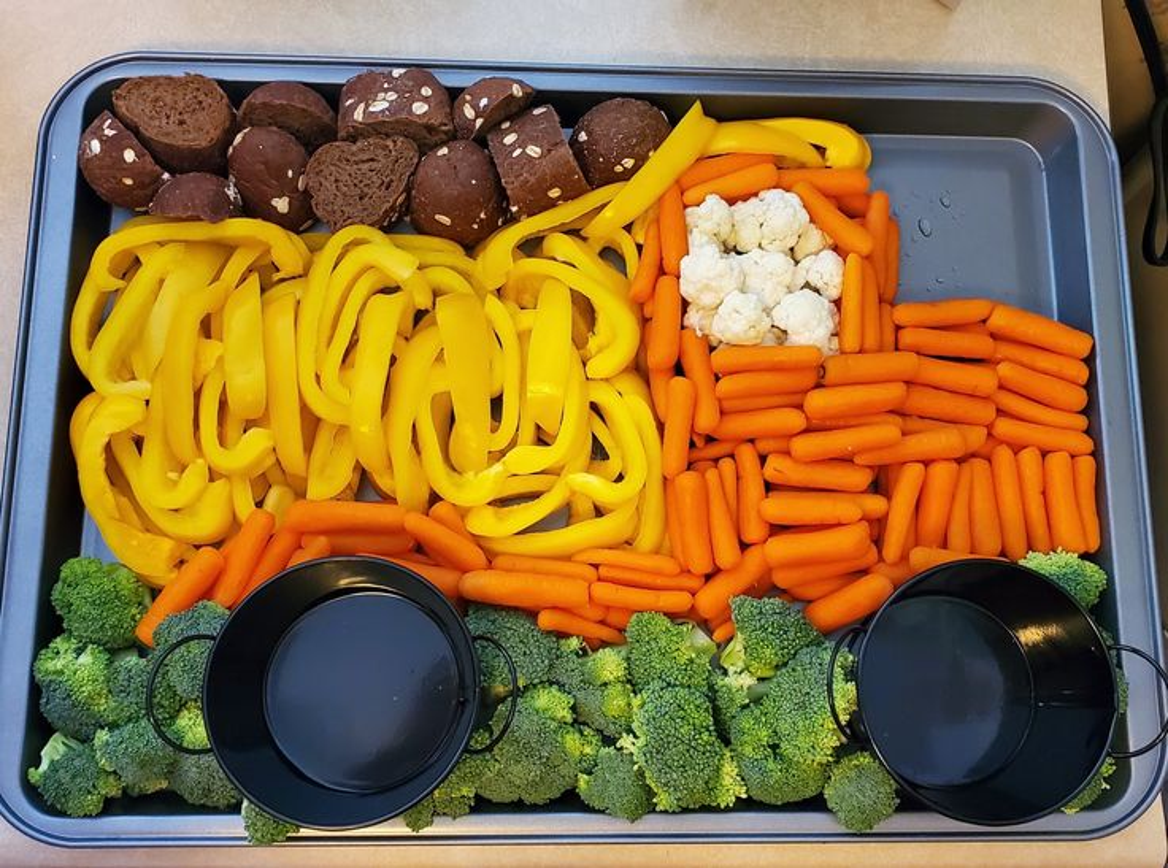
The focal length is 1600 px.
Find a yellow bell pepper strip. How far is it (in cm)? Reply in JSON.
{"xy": [200, 230], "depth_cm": 79.7}
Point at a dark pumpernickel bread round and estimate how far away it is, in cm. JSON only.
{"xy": [178, 119], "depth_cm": 79.9}
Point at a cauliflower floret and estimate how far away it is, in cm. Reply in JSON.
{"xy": [768, 221], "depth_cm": 81.7}
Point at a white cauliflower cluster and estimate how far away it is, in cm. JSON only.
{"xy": [760, 273], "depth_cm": 81.3}
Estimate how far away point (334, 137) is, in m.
0.821
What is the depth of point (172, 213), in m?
0.787
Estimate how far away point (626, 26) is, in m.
0.859
